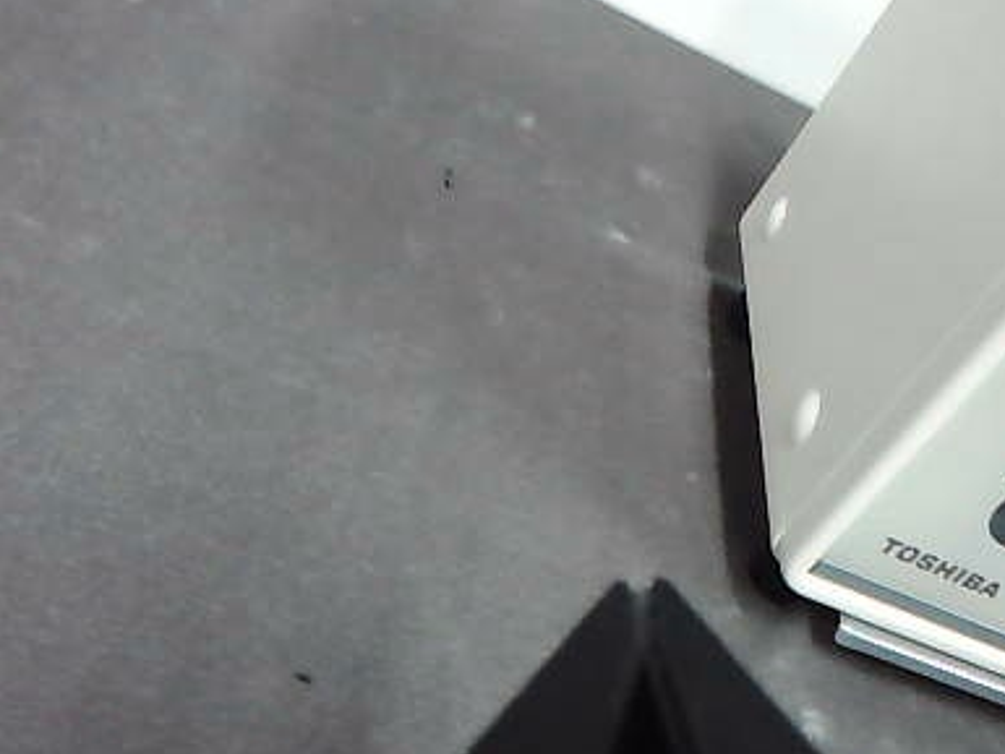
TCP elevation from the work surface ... 16.0 centimetres.
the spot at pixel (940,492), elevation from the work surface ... 7.9 centimetres.
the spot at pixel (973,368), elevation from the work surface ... 11.9 centimetres.
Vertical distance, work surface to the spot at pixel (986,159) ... 15.0 centimetres.
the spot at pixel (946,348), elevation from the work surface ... 11.5 centimetres.
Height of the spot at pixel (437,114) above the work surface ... 0.0 centimetres.
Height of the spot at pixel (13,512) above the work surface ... 0.0 centimetres.
